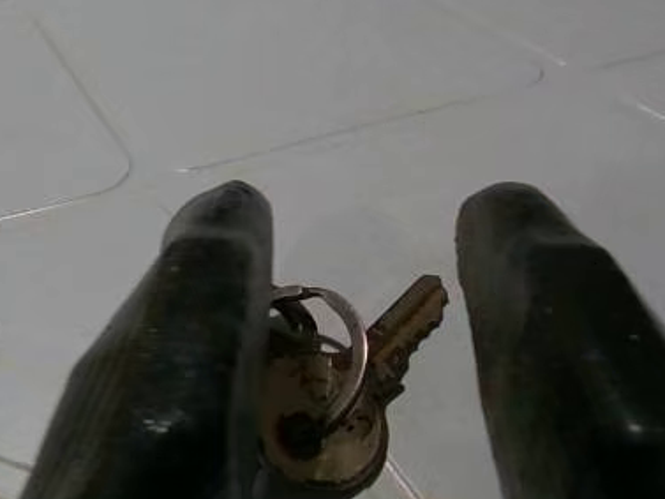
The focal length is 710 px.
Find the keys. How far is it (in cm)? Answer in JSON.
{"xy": [334, 374], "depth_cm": 10.6}
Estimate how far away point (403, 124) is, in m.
0.166
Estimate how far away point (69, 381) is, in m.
0.071
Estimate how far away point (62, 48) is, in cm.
20.2
